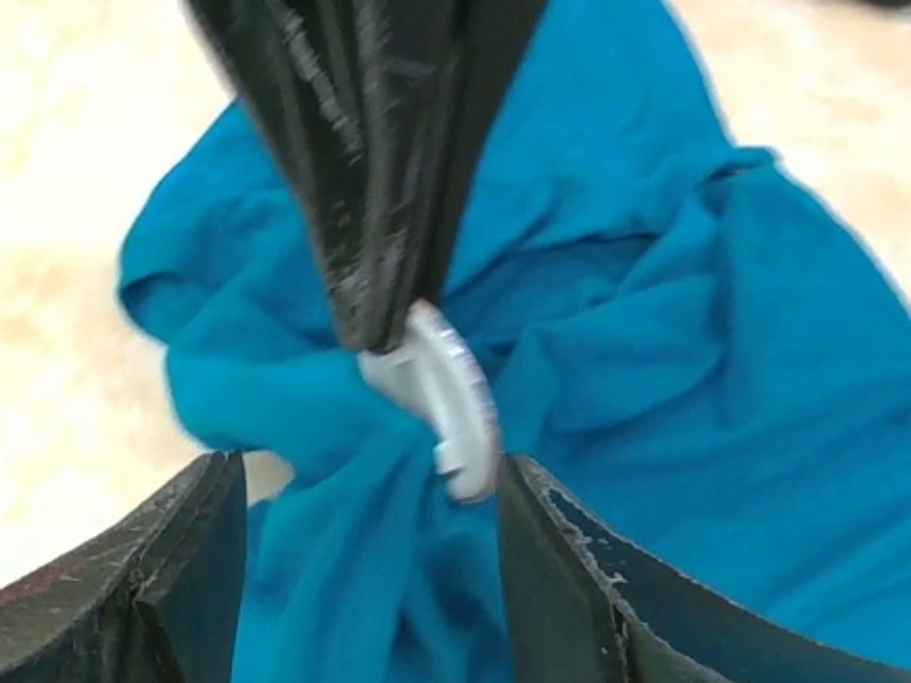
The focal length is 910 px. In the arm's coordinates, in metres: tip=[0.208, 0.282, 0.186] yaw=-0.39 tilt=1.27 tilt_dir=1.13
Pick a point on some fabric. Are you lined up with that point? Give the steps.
Fabric: at (872, 462)
Where the gripper would land if lowered straight down: (341, 525)
Gap right in the image ≈ 0.213 m
Gap up in the image ≈ 0.055 m
Image right, in the arm's axes = (cos(yaw), sin(yaw)) = (cos(-0.39), sin(-0.39)) = (0.925, -0.380)
Image up, in the arm's axes = (-sin(yaw), cos(yaw)) = (0.380, 0.925)
Move = gap right · image right + gap up · image up = 0.213 · (0.925, -0.380) + 0.055 · (0.380, 0.925) = (0.218, -0.030) m
Goal = tip + move = (0.208, 0.282) + (0.218, -0.030) = (0.426, 0.252) m
Distance to move = √(0.218² + (-0.030)²) = 0.220 m
Lined up (within 0.02 m)? 0.220 ≥ 0.02, so no
